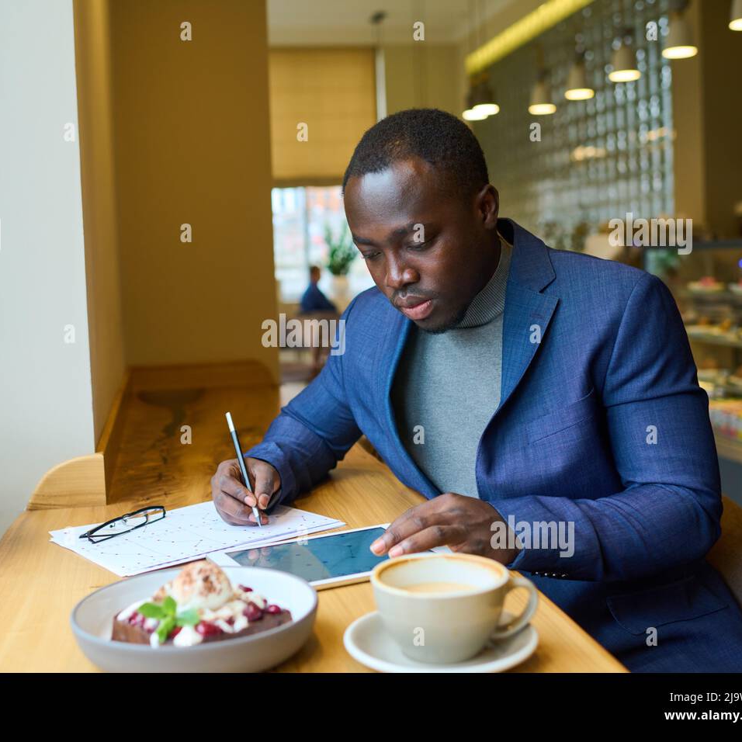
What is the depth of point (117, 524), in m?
1.449
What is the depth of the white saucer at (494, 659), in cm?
86.0
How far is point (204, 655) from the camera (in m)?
0.828
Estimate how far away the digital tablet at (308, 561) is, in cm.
122.2
